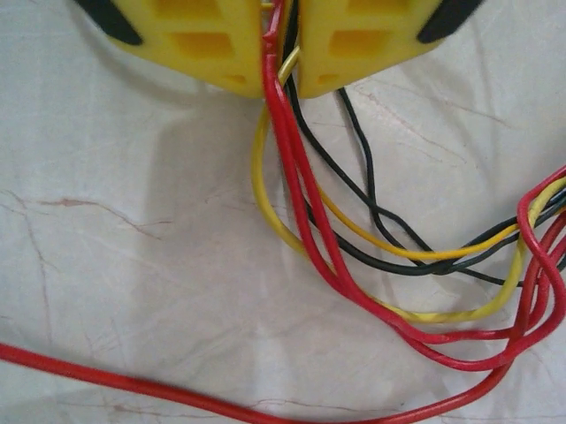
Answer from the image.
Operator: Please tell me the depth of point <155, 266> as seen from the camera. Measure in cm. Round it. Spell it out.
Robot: Nine centimetres.
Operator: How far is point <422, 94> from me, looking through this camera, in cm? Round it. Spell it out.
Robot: Eleven centimetres.
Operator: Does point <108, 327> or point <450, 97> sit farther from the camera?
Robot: Point <450, 97>.
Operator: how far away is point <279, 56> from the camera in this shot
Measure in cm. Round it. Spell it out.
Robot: Nine centimetres.
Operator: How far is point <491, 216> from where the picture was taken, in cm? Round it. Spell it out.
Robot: Twelve centimetres.
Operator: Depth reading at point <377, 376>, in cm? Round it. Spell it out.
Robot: Ten centimetres.
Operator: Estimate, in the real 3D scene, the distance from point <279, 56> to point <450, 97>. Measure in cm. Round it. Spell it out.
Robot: Six centimetres.
